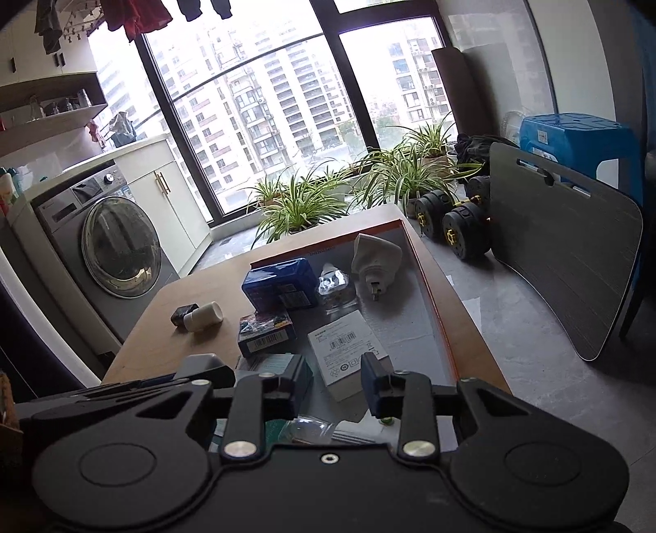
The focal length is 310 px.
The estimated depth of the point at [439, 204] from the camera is 101.0 centimeters.
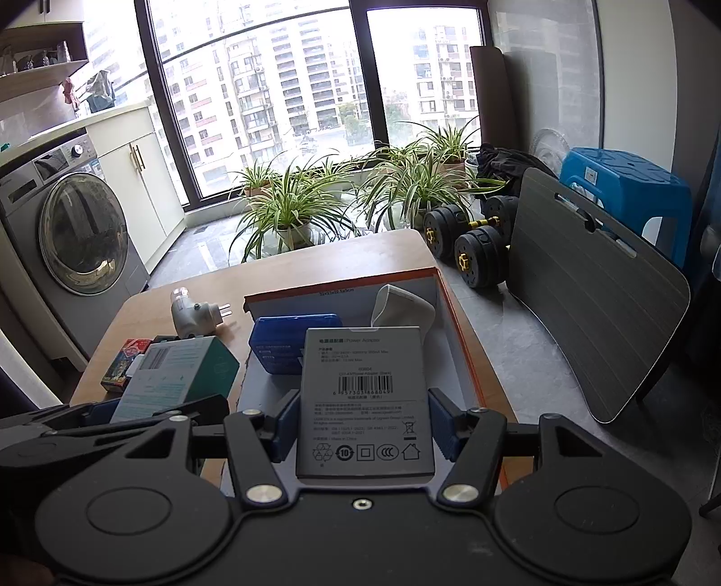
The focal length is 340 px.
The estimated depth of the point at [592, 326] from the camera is 58.0 centimeters.
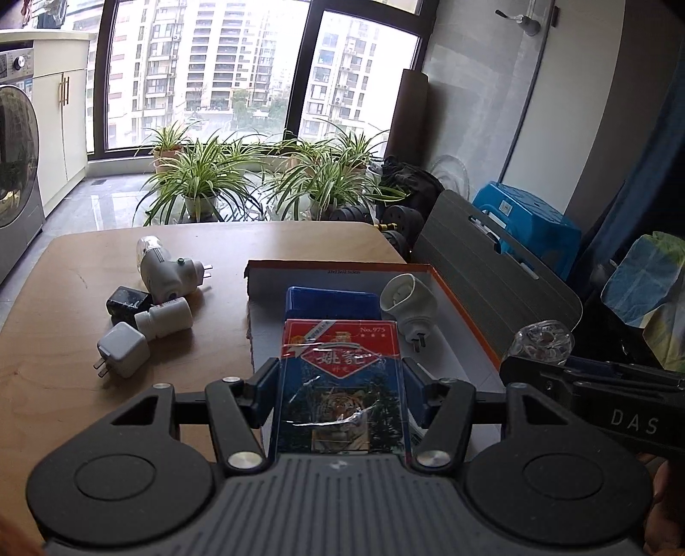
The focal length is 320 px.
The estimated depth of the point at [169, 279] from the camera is 28.8 centimeters.
